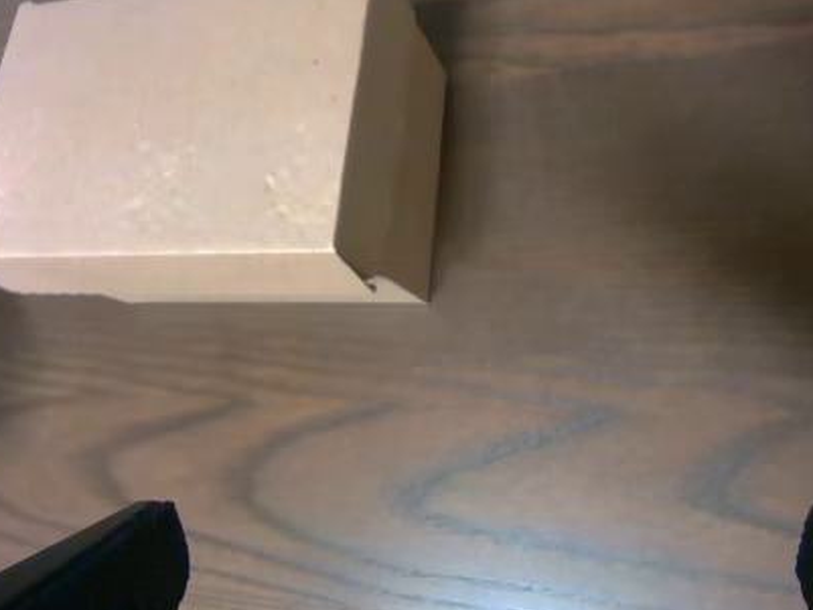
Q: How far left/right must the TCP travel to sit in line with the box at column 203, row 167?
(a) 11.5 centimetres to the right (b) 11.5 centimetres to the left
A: (b)
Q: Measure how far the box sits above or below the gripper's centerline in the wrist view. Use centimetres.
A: 1.3 centimetres up
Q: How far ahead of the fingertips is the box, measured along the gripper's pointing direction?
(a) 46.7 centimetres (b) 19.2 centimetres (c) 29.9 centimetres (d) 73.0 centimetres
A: (b)
